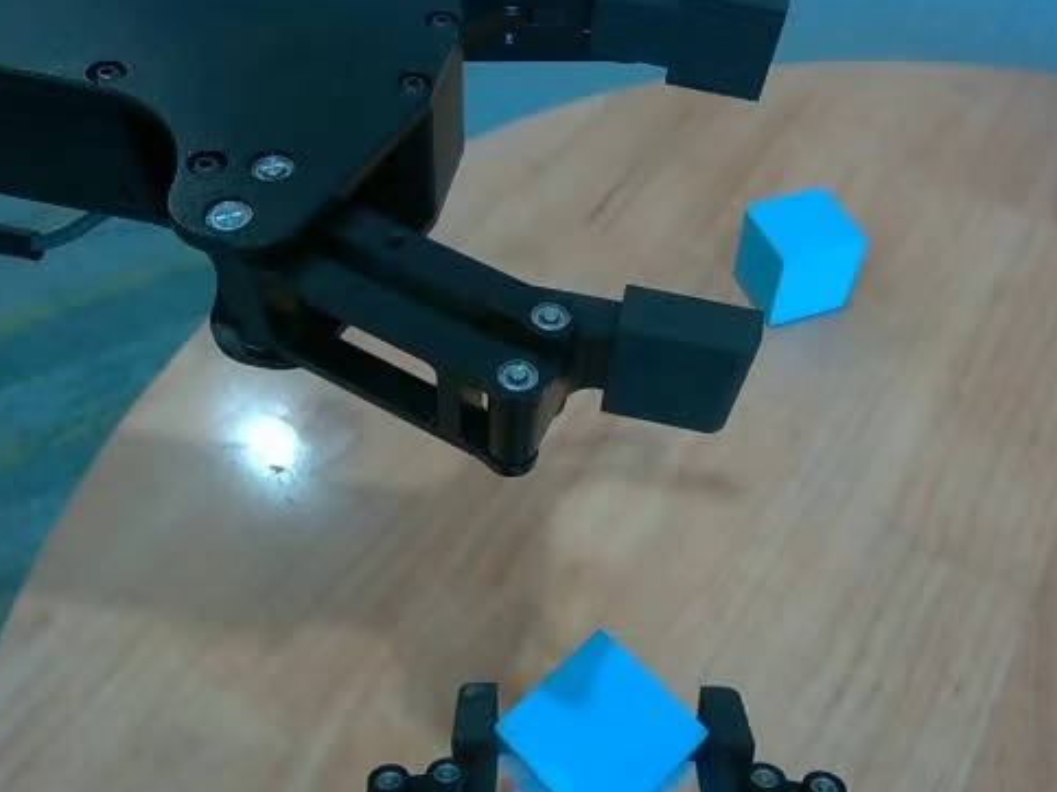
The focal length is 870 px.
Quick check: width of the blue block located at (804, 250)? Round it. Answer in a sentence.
The physical width of the blue block located at (804, 250) comes out to 0.04 meters.
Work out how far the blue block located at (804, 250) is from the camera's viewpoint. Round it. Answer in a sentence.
The photo places the blue block located at (804, 250) at a depth of 0.28 meters.
